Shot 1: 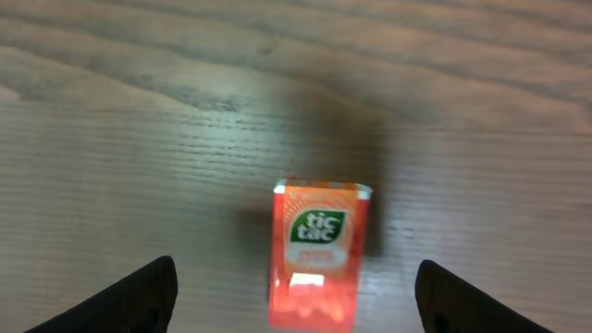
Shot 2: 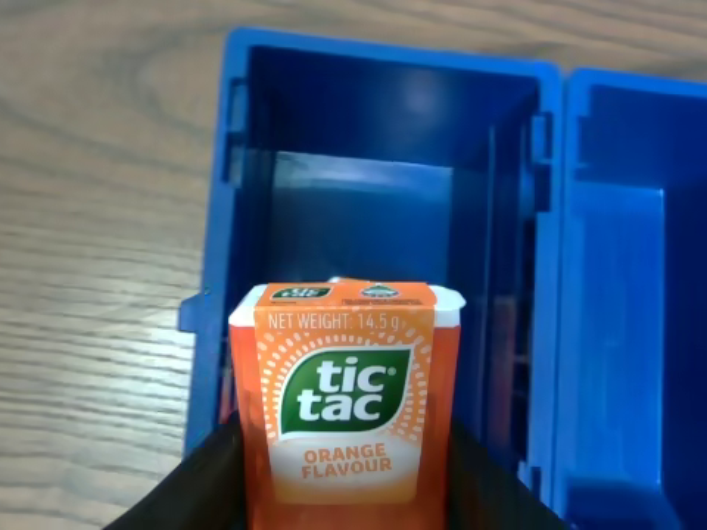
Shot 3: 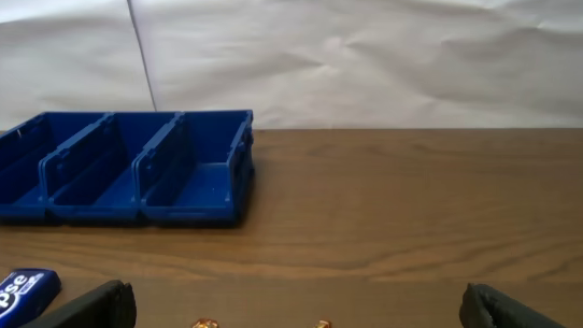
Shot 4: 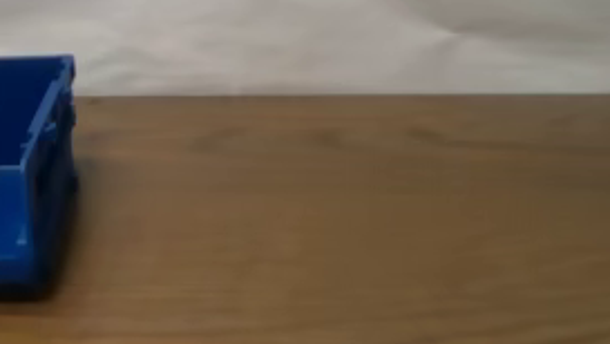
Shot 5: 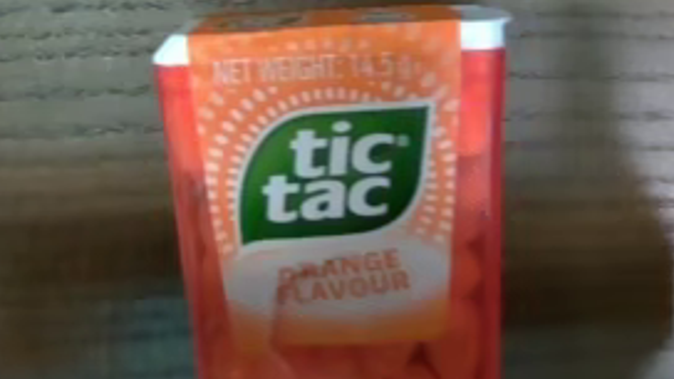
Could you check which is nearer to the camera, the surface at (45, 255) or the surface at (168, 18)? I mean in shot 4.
The nearer one is the surface at (45, 255).
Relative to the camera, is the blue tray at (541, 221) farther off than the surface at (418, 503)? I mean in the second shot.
yes
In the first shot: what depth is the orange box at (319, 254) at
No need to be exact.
12 centimetres from the camera.
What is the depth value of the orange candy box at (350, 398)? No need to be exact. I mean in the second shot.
The depth is 7 centimetres.
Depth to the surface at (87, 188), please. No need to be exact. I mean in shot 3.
About 41 centimetres from the camera.
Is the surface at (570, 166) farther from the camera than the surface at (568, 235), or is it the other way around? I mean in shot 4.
That's the surface at (570, 166).
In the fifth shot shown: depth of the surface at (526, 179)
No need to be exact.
Looks like 11 centimetres.
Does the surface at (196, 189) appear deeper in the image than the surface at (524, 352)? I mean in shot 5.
no
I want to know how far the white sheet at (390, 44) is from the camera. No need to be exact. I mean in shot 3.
Around 53 centimetres.
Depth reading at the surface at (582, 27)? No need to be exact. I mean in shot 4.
Roughly 62 centimetres.
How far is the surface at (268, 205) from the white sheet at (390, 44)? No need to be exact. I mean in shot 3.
Around 31 centimetres, point to point.
